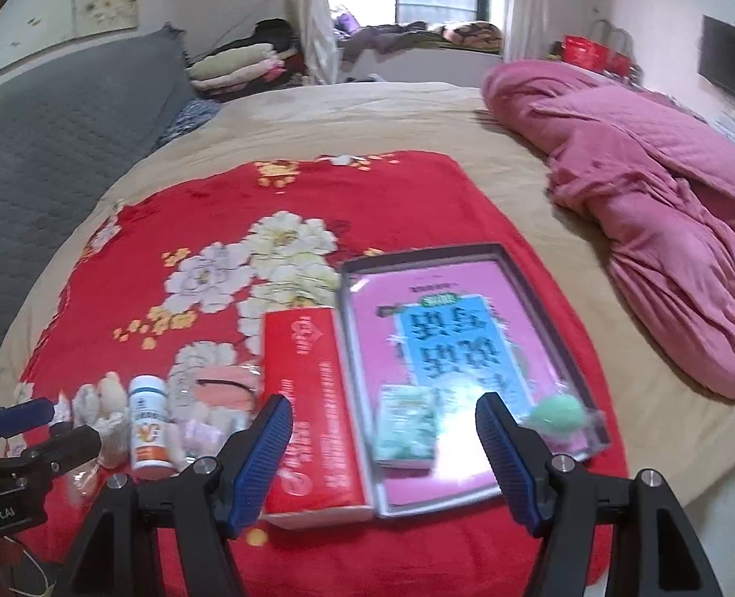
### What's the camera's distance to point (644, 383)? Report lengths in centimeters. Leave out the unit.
29.2

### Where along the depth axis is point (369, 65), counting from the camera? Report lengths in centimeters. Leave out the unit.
228.7

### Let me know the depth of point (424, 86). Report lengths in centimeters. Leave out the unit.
139.2

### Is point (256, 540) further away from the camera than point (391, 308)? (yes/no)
No

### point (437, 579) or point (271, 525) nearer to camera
point (437, 579)

